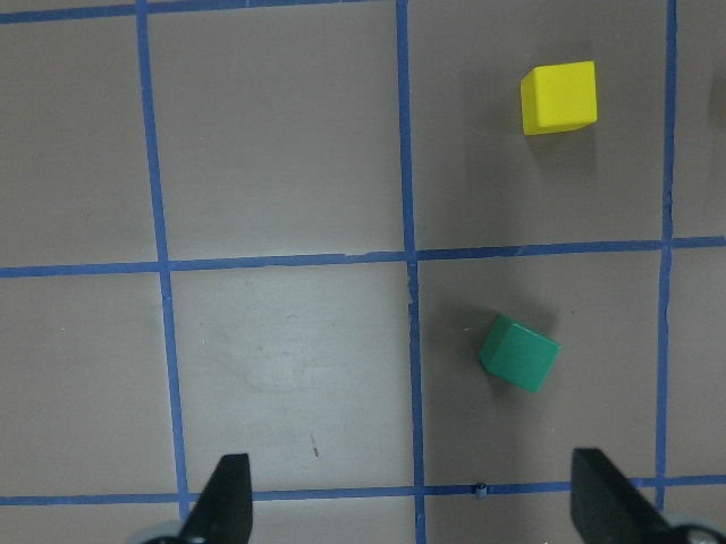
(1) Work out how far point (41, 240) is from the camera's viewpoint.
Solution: Approx. 51.0 centimeters.
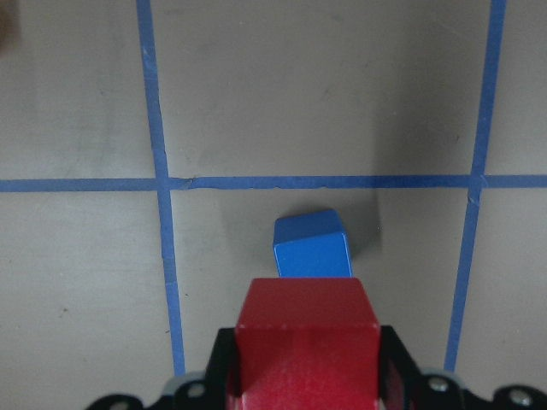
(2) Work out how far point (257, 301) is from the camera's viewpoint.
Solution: Approx. 15.3 centimeters.
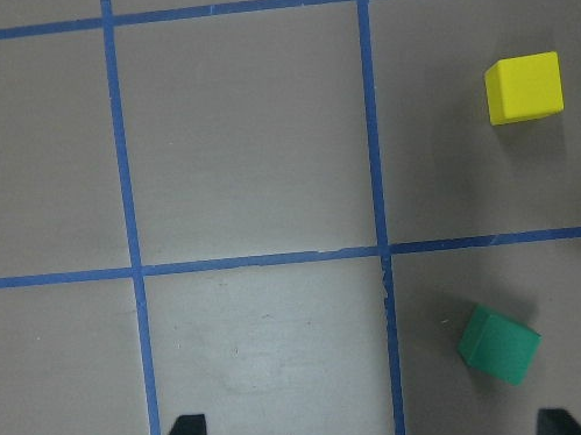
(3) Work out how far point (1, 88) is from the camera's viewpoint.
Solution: Approx. 53.7 centimeters.
